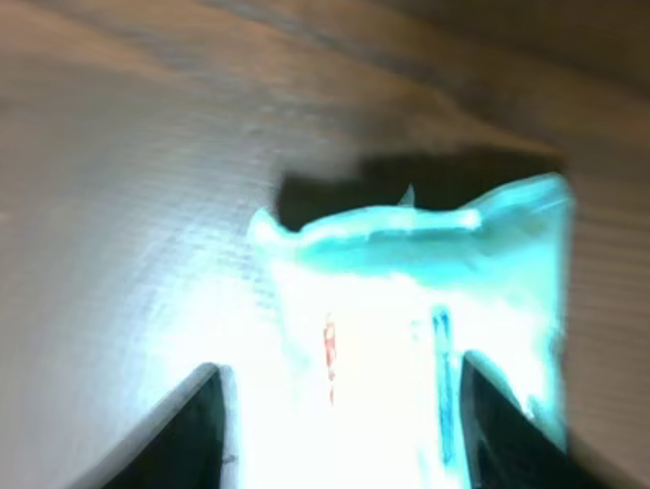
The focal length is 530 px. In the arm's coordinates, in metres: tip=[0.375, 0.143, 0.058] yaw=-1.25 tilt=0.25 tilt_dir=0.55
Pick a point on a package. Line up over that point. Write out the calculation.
Package: at (415, 285)
Going straight down, the gripper lands at: (339, 309)
Offset right in the image ≈ 0.019 m
Offset up in the image ≈ 0.010 m
Image right, in the arm's axes = (cos(yaw), sin(yaw)) = (cos(-1.25), sin(-1.25)) = (0.315, -0.949)
Image up, in the arm's axes = (-sin(yaw), cos(yaw)) = (0.949, 0.315)
Move = offset right × image right + offset up × image up = 0.019 × (0.315, -0.949) + 0.010 × (0.949, 0.315) = (0.015, -0.015) m
Target = tip + move = (0.375, 0.143) + (0.015, -0.015) = (0.390, 0.128) m
Length of the move = √(0.015² + (-0.015)²) = 0.021 m
Lined up before the move (within 0.02 m)? 0.021 ≥ 0.02, so no
